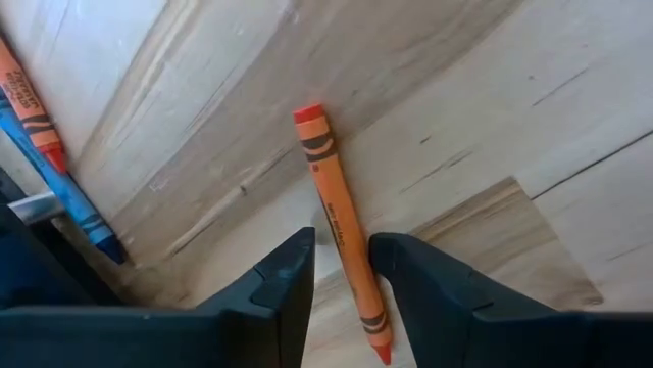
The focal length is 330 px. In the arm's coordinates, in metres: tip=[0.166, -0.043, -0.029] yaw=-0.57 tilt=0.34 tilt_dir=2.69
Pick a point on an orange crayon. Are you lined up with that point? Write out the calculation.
Orange crayon: at (316, 134)
Spot straight below the gripper: (359, 244)
Offset right in the image ≈ -0.008 m
Offset up in the image ≈ 0.040 m
Image right, in the arm's axes = (cos(yaw), sin(yaw)) = (cos(-0.57), sin(-0.57)) = (0.842, -0.540)
Image up, in the arm's axes = (-sin(yaw), cos(yaw)) = (0.540, 0.842)
Move = offset right * image right + offset up * image up = -0.008 * (0.842, -0.540) + 0.040 * (0.540, 0.842) = (0.015, 0.038) m
New position = tip + move = (0.166, -0.043) + (0.015, 0.038) = (0.181, -0.005) m
Distance to move = sqrt(0.015^2 + 0.038^2) = 0.041 m
Lined up (within 0.02 m)? 0.041 >= 0.02, so no
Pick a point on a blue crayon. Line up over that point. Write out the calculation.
Blue crayon: at (78, 205)
Spot straight below the gripper: (359, 244)
Offset right in the image ≈ -0.113 m
Offset up in the image ≈ 0.002 m
Image right, in the arm's axes = (cos(yaw), sin(yaw)) = (cos(-0.57), sin(-0.57)) = (0.842, -0.540)
Image up, in the arm's axes = (-sin(yaw), cos(yaw)) = (0.540, 0.842)
Move = offset right * image right + offset up * image up = -0.113 * (0.842, -0.540) + 0.002 * (0.540, 0.842) = (-0.094, 0.063) m
New position = tip + move = (0.166, -0.043) + (-0.094, 0.063) = (0.072, 0.020) m
Distance to move = sqrt((-0.094)^2 + 0.063^2) = 0.113 m
Lined up already (within 0.02 m)? 0.113 >= 0.02, so no
